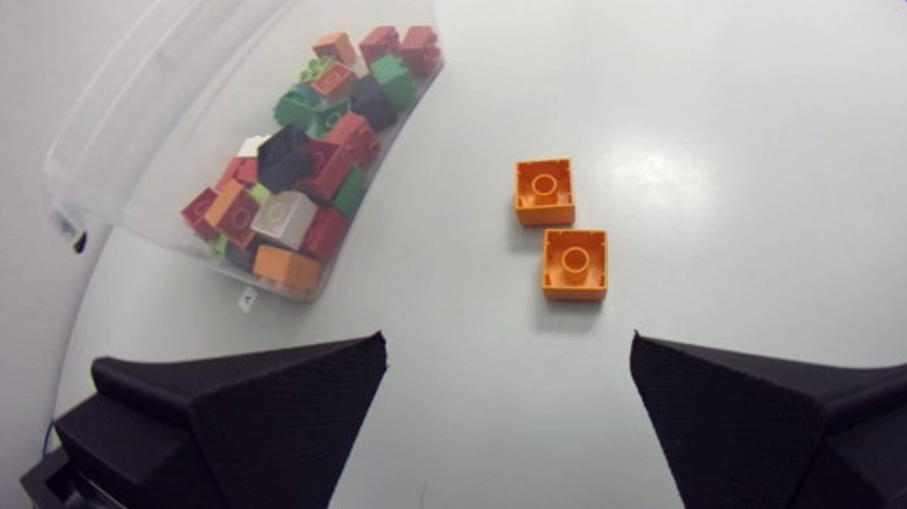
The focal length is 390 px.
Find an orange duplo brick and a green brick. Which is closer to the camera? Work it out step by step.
Orange duplo brick: pixel (575, 247), depth: about 19.4 cm
Green brick: pixel (346, 200), depth: about 23.7 cm
Compare the depths: 19.4 < 23.7
Closer to the camera: orange duplo brick
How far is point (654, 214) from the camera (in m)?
0.22
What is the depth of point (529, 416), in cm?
18.4
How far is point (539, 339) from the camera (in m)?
0.20
